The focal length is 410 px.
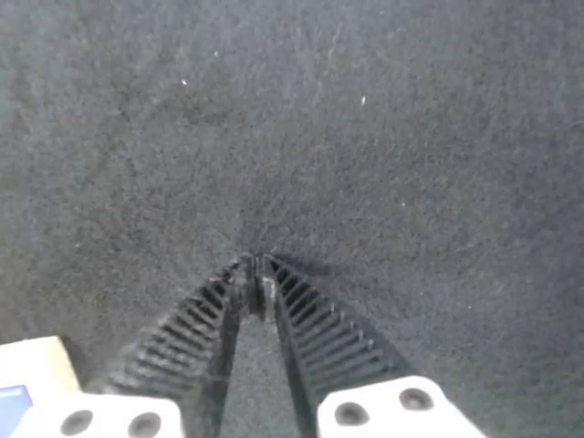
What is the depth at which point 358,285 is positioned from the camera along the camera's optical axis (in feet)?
0.41

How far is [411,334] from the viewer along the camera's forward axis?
12.8 cm

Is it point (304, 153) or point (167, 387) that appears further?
point (304, 153)

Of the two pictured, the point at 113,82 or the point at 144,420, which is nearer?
the point at 144,420

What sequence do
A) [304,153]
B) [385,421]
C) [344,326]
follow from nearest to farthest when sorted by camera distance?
[385,421], [344,326], [304,153]

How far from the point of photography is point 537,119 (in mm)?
112

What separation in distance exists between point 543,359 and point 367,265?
63mm

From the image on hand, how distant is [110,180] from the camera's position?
12.1cm

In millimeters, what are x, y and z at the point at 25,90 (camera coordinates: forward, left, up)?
(116, 73, 34)

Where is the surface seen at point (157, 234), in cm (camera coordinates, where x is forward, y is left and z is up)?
(12.4, 3.9, -0.7)

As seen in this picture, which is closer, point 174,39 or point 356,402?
point 356,402

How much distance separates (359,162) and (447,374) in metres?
0.07

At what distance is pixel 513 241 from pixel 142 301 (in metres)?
0.11

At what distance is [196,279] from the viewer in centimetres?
12.7

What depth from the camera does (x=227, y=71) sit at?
0.369 ft

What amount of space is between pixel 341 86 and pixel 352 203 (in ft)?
0.11

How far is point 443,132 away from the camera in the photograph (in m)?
0.11

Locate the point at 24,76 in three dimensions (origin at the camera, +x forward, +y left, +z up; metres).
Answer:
(0.115, 0.073, 0.038)

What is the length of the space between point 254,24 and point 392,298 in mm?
87

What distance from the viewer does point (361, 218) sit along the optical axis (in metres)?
0.12

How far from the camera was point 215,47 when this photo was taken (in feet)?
0.36

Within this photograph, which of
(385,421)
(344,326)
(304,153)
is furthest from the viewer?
(304,153)

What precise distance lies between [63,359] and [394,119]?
0.415 ft
